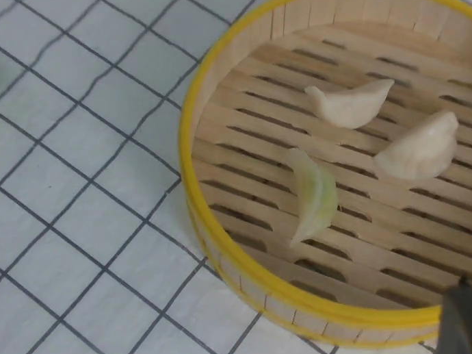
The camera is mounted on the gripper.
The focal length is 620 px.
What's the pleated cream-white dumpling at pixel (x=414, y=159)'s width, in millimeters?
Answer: I'd estimate 47 millimeters.
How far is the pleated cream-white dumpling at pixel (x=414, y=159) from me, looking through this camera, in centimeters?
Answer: Estimated at 37.6 centimeters.
